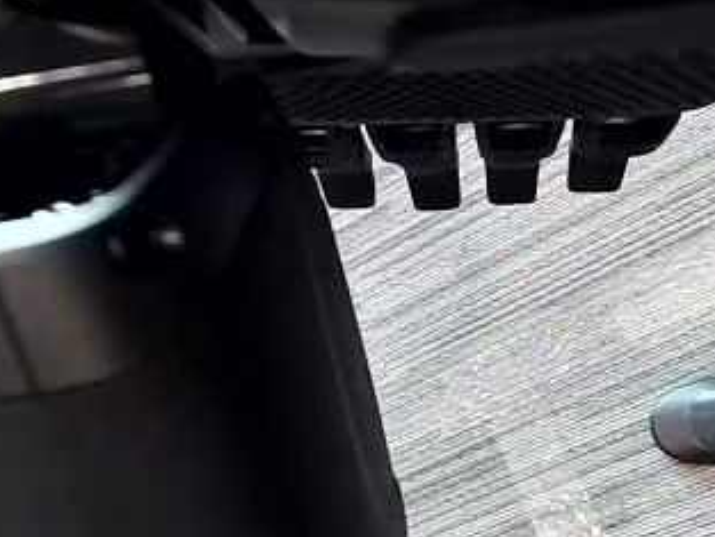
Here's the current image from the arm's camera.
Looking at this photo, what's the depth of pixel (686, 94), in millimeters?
Approximately 69mm
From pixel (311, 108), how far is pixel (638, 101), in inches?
Approximately 1.3in
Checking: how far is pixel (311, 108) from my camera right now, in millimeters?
Approximately 70mm
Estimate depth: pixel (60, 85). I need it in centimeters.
Approximately 5.0cm
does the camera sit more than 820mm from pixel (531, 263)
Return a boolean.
False
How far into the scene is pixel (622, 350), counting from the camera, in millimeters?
Approximately 530mm
